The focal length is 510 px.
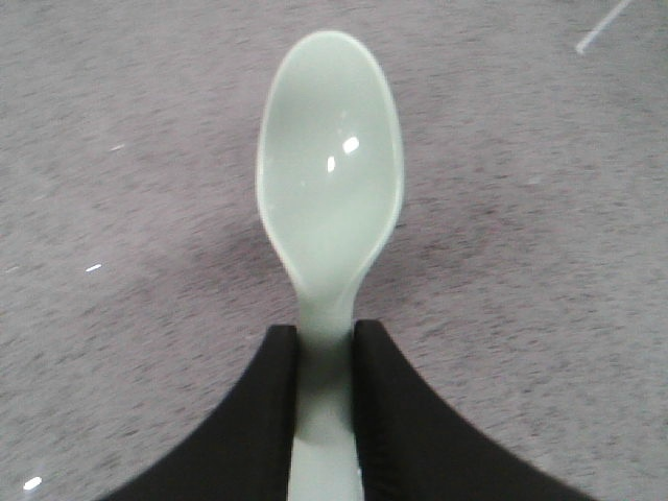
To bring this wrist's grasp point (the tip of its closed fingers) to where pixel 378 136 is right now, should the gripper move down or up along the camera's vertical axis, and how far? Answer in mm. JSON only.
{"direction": "up", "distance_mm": 54}

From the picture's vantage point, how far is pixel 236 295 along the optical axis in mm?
330

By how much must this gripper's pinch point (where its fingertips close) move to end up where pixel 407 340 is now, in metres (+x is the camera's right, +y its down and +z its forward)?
(0.053, 0.040, 0.206)

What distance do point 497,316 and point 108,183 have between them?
267 millimetres

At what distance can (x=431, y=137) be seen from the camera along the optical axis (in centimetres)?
35.0

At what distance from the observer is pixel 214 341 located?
32.2 cm

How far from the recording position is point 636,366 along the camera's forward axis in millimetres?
333

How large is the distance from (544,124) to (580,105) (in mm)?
35

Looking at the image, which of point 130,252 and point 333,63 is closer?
point 333,63

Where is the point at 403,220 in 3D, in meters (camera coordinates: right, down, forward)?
(0.053, -0.006, 0.337)

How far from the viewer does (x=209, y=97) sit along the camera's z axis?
362mm

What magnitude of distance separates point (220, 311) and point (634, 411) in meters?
0.266

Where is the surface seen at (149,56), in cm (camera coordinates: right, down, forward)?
(-12.2, -12.2, 36.7)

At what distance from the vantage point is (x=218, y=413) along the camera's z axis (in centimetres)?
8.1

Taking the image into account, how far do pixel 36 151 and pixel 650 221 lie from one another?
41.5cm

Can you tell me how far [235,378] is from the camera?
318 millimetres

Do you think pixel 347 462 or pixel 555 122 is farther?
pixel 555 122

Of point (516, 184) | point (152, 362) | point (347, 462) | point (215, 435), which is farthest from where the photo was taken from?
point (516, 184)

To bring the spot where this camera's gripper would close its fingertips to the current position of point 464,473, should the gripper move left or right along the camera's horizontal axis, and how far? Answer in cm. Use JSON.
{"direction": "right", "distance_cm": 1.7}

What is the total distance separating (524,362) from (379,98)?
25.5 centimetres

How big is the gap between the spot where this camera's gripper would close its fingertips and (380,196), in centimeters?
4.1

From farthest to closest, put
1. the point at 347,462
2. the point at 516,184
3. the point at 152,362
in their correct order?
the point at 516,184, the point at 152,362, the point at 347,462

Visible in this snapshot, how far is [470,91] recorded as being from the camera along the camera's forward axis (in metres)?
0.363

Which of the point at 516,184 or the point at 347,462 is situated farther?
the point at 516,184

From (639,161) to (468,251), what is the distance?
0.146 meters

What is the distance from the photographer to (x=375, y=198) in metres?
0.127

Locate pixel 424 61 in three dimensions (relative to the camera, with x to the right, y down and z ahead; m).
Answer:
(0.072, -0.119, 0.367)
